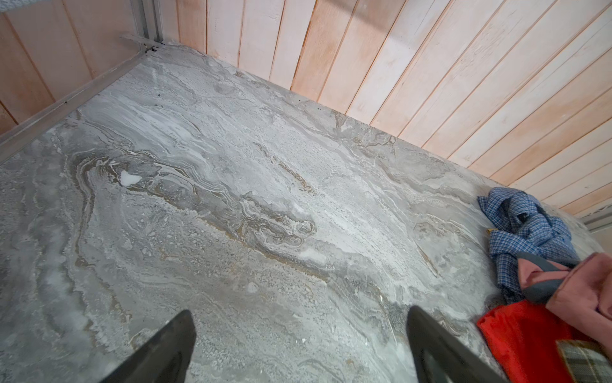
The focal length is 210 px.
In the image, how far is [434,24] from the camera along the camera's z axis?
0.371 meters

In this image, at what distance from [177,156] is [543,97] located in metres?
0.673

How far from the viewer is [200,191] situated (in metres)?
0.260

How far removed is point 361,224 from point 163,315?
25.2 cm

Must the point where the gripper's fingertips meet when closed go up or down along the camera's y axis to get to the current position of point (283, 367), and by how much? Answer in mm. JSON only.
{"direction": "down", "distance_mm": 94}

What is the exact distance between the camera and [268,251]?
0.247 meters

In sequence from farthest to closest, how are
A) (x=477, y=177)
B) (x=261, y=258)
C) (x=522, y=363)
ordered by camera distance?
1. (x=477, y=177)
2. (x=522, y=363)
3. (x=261, y=258)

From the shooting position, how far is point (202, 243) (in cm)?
22.8

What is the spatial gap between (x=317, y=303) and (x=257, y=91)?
35.7cm

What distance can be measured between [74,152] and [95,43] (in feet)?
0.715

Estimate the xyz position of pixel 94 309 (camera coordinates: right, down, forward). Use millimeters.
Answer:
(-167, 85, 173)

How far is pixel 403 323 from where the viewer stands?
0.255 m

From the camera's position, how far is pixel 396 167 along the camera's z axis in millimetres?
427

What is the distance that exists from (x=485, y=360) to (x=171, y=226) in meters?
0.407

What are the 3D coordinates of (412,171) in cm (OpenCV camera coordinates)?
(23.1, -4.7, 43.9)

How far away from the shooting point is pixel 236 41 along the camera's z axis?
425 millimetres

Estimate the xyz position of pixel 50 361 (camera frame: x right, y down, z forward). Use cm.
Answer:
(-17.8, 11.0, 15.1)

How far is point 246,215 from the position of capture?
0.860 ft

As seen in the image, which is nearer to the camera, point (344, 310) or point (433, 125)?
point (344, 310)

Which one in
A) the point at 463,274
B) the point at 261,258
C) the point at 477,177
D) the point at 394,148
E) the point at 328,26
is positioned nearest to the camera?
the point at 261,258

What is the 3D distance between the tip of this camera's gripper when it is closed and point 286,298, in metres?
0.142

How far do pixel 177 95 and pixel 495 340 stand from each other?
54.7cm

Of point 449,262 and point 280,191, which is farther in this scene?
point 449,262

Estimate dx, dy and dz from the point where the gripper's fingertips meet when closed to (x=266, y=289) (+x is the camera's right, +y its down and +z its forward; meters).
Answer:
(-0.035, 0.040, 0.130)

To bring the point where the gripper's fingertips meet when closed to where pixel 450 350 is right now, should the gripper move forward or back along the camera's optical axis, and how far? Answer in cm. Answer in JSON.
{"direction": "back", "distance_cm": 2.6}

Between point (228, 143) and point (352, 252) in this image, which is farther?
point (228, 143)

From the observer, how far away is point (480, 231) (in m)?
0.404
